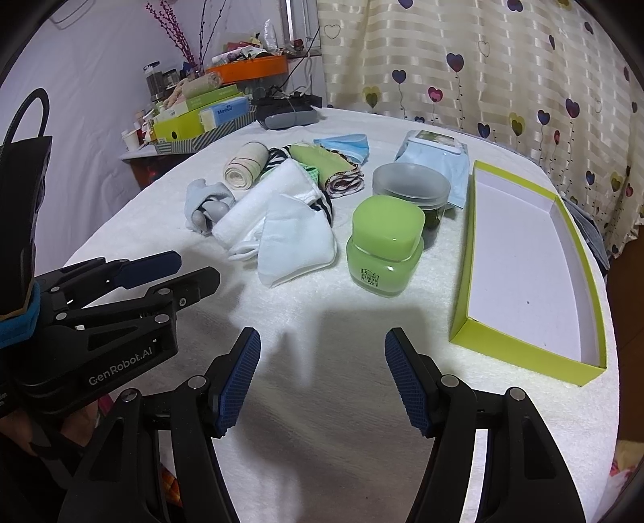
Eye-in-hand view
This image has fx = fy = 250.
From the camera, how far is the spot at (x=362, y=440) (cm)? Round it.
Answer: 12 centimetres
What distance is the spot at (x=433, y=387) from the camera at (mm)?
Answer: 71 millimetres
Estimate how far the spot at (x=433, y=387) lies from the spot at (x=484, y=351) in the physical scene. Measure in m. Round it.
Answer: 0.10 metres
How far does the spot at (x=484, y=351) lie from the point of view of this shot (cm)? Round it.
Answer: 14 centimetres
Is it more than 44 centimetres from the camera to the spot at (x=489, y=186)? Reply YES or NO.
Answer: NO
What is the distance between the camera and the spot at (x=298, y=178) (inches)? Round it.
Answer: 8 inches
